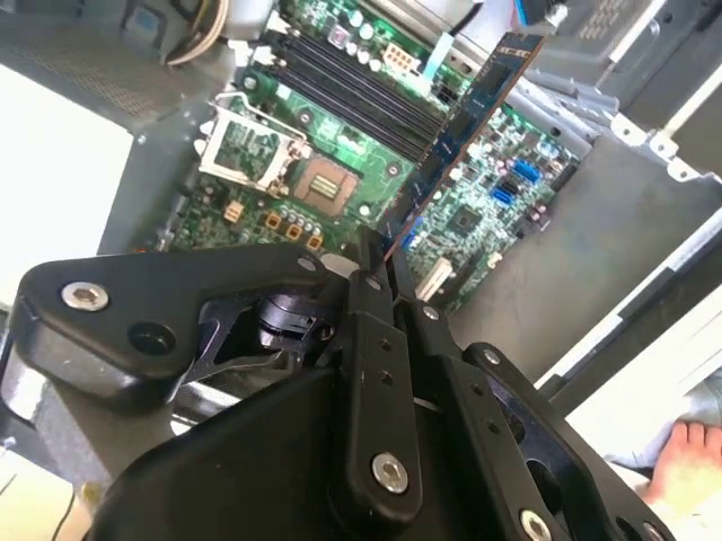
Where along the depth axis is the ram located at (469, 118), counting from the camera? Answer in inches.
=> About 5.5 in.
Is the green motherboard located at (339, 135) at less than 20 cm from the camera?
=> No.
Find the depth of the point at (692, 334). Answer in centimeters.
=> About 44.7 cm.
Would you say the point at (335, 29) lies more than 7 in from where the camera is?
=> Yes.
